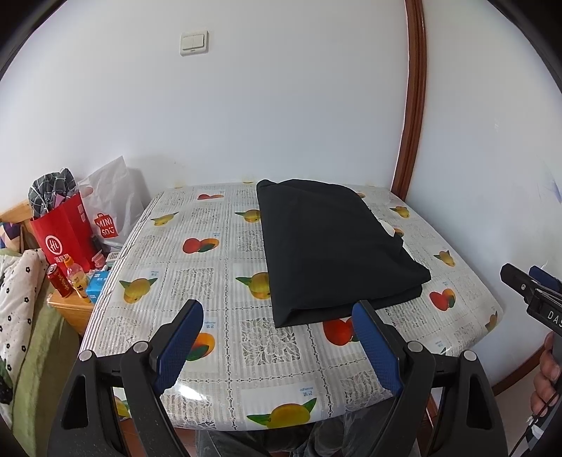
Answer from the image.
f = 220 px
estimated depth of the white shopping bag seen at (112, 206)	55.6cm.
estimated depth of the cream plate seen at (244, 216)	No cream plate in this image.
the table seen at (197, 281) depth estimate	37.2cm.
